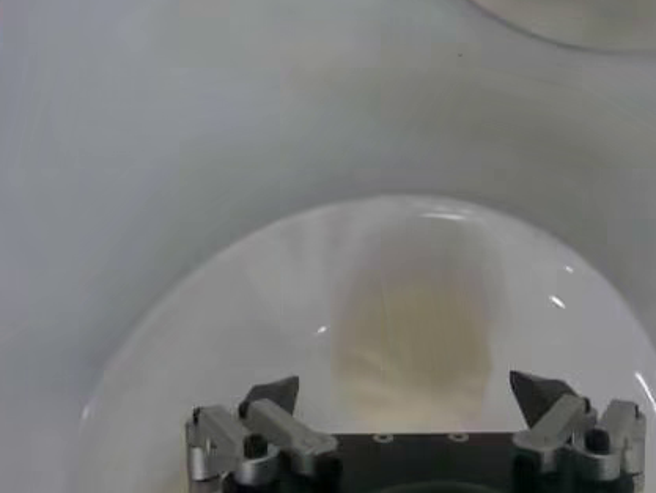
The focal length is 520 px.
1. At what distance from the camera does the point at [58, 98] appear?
Close to 0.256 meters.
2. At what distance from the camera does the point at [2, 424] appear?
Close to 0.251 meters.
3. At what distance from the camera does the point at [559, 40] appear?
Close to 0.278 meters.
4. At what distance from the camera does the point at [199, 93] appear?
Close to 0.262 meters.
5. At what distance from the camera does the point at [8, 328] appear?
Close to 0.252 meters.
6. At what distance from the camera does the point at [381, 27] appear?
Close to 0.271 meters.
